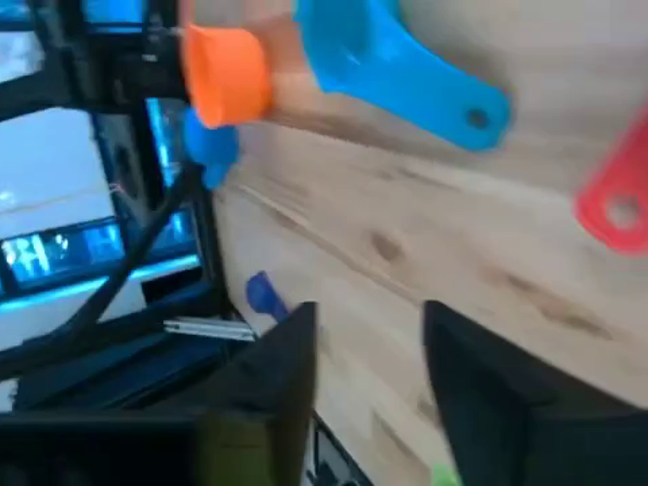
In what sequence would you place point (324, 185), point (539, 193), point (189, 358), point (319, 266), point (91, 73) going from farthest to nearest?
point (189, 358) > point (91, 73) > point (319, 266) > point (324, 185) > point (539, 193)

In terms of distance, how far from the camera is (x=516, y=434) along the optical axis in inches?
2.43

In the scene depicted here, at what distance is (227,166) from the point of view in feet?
1.838

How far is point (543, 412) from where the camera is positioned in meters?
0.056

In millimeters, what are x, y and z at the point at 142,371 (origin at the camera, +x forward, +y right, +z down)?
(2496, -1031, 733)

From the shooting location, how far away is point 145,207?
3.273 ft

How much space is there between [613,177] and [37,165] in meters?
3.260

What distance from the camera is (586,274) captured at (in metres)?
0.171

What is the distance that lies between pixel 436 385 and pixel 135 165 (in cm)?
99.6

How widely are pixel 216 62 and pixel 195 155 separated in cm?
17.3

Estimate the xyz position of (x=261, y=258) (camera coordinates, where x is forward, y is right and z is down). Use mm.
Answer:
(537, -76, 19)

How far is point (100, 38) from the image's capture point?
0.569m

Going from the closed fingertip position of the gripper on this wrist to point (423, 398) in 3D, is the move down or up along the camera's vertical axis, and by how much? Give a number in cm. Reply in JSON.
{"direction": "down", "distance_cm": 8.7}

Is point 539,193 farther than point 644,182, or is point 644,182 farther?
point 539,193

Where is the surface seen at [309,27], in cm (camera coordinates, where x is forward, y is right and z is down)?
(24.9, -0.8, -12.2)

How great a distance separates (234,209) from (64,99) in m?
0.247

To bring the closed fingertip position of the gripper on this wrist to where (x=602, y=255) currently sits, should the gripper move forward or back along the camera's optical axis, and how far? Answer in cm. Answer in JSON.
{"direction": "forward", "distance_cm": 5.4}

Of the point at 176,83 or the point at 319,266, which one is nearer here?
the point at 319,266

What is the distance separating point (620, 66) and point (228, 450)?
0.550ft

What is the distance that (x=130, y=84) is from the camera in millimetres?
583

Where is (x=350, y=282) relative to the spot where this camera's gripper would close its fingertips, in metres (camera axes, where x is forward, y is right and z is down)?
(0.240, 0.008, 0.013)

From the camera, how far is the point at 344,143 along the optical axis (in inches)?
12.02

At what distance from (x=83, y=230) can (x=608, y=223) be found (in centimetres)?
340.3

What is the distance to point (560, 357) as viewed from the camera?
7.50 inches

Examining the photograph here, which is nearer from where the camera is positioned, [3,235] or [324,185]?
[324,185]

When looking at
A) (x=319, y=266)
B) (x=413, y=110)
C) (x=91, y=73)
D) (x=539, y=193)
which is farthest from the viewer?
(x=91, y=73)

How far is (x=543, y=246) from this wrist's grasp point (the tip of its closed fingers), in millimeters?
113
